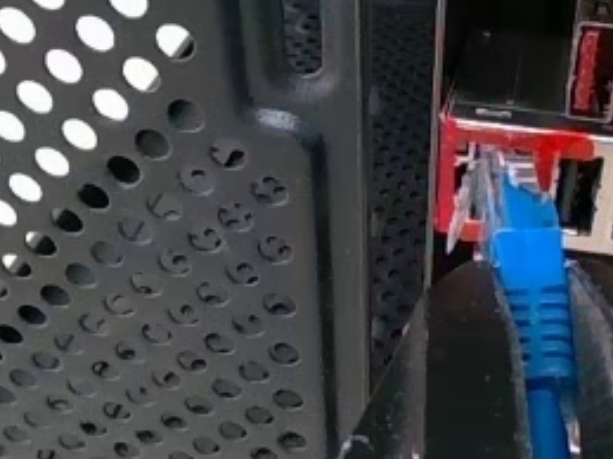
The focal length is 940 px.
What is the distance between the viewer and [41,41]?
120mm

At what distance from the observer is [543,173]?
0.118 m

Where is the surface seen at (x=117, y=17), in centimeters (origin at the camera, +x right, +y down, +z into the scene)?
(-2.2, -2.5, 11.5)

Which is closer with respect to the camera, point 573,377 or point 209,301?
point 573,377

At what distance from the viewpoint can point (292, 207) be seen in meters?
0.127

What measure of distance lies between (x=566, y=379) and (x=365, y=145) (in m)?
0.046

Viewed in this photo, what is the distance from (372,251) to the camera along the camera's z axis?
13.3 cm

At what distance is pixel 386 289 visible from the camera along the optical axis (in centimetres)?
14.0

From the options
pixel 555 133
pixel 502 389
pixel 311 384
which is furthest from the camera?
pixel 311 384

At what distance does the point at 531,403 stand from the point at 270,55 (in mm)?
54

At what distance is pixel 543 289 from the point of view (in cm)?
9.4

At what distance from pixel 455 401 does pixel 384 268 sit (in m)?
0.070

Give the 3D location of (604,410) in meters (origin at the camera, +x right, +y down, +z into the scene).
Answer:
(0.023, 0.014, 0.070)

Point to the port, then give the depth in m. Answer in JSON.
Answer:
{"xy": [578, 195], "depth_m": 0.122}

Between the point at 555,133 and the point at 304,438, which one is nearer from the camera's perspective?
the point at 555,133

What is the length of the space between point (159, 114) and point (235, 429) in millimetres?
63

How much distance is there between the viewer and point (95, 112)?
12.4cm

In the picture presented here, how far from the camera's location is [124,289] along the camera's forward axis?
0.144 m
